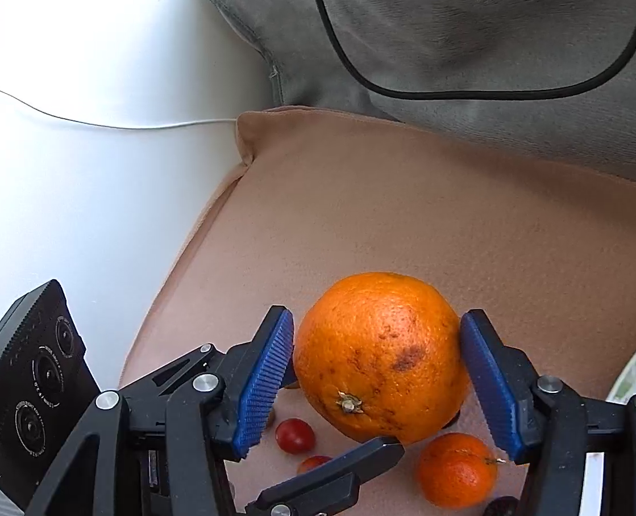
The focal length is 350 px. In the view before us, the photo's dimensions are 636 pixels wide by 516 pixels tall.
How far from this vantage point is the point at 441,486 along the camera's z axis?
0.126 metres

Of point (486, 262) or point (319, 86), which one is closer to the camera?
point (486, 262)

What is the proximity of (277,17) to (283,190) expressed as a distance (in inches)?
6.22

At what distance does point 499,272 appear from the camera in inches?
7.04

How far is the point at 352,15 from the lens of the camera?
0.173 m

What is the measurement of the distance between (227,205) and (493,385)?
0.341 m

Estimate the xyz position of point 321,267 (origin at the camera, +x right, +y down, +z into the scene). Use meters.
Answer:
(0.003, 0.007, 0.261)

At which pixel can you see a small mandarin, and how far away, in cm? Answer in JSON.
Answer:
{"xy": [457, 470], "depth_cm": 12.5}

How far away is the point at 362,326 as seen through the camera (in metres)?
0.117

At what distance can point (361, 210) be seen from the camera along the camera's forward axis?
0.258 metres

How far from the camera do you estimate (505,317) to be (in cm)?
16.8

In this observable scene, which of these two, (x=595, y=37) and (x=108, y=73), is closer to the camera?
(x=595, y=37)

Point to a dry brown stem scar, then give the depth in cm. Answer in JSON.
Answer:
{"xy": [349, 402], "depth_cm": 11.3}

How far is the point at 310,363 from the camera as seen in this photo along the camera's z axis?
12.7 centimetres

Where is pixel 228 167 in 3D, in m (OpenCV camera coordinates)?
(-0.103, -0.099, 0.374)

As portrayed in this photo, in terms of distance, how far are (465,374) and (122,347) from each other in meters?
0.395

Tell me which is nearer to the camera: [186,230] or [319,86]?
[319,86]

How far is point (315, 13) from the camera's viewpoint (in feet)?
0.674

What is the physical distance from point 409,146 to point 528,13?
153mm
